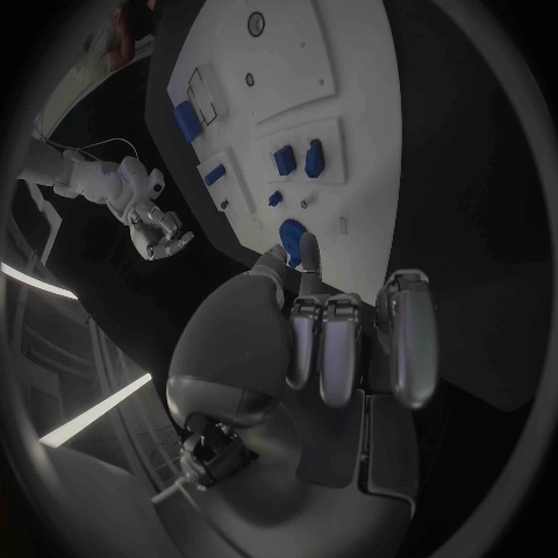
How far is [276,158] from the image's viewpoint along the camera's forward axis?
0.484 ft

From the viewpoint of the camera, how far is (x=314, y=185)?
0.171 m

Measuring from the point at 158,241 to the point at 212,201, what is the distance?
175 mm

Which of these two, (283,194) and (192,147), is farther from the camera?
(192,147)

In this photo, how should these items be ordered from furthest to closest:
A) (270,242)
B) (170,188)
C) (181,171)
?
(170,188) → (181,171) → (270,242)

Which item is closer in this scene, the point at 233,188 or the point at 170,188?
the point at 233,188

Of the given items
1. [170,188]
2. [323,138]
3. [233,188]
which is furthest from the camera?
[170,188]

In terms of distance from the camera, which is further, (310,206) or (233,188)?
(233,188)

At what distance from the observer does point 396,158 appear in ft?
0.306

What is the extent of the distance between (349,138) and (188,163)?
438 millimetres

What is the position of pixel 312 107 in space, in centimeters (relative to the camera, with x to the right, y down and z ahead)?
(2.9, -12.9, 11.1)

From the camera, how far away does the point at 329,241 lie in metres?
0.211

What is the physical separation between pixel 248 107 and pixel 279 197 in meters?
0.109

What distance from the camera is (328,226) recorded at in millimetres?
196

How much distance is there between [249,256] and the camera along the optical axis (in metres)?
0.472

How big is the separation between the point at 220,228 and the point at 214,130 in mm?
320

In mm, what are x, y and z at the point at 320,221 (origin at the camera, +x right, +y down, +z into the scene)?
(52, -62, 200)

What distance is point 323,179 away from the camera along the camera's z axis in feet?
0.485

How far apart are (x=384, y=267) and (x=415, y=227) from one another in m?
0.060

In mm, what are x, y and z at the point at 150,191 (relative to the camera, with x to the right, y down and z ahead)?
(-327, -176, 285)

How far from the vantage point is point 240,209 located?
29.4 centimetres

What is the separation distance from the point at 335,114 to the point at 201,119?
21.7cm

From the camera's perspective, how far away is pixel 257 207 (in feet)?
0.903
